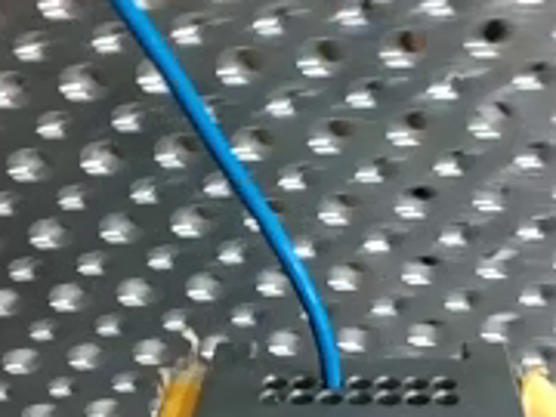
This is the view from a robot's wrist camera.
<question>Need depth of the surface at [523, 140] from the camera. I need it in cm. Number only.</question>
<answer>22.9</answer>
<question>farther from camera: the surface at [545, 412] or the surface at [539, 344]?</question>
<answer>surface at [539, 344]</answer>
<question>Work out how far the surface at [332, 125] is from the camera's viewpoint. I need it in cm. Number only.</question>
<answer>23.6</answer>
